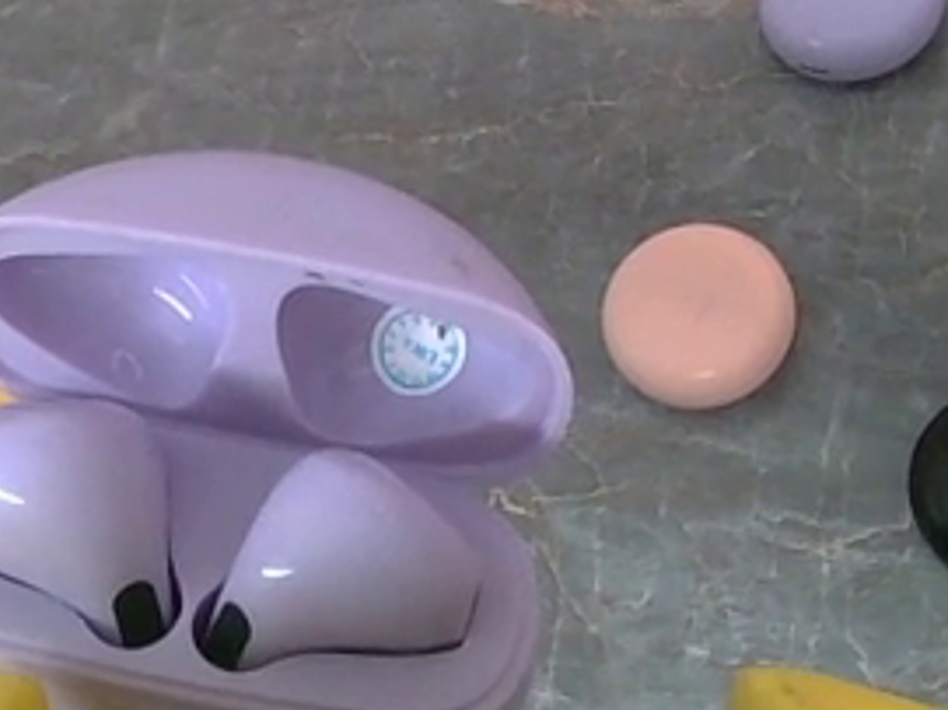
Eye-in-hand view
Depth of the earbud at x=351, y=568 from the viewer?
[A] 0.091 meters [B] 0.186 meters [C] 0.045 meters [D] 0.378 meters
A
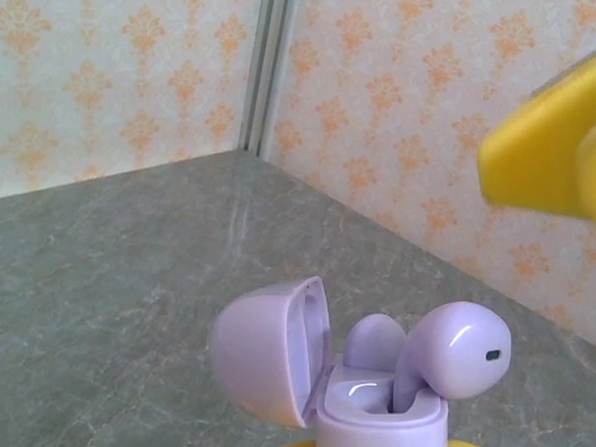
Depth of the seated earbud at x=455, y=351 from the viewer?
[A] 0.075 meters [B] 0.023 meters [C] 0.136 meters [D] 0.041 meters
A
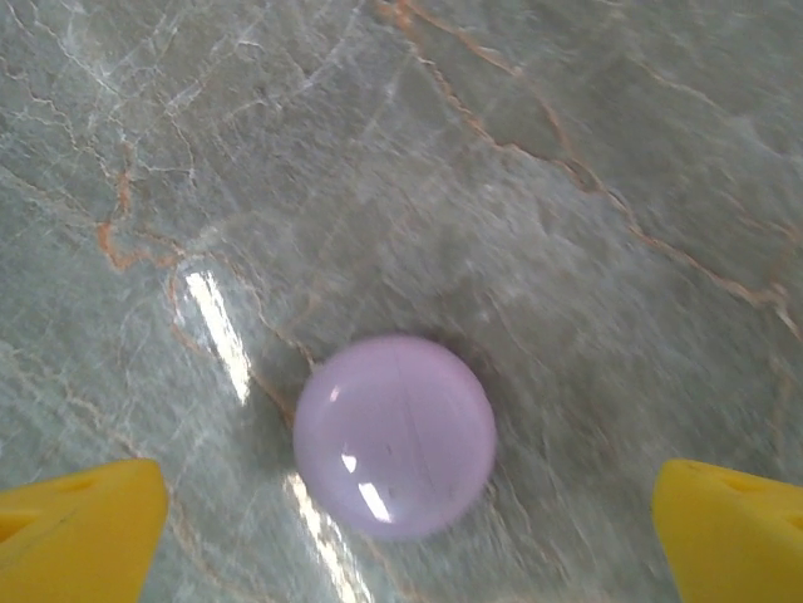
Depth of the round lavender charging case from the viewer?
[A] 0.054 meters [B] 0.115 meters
B
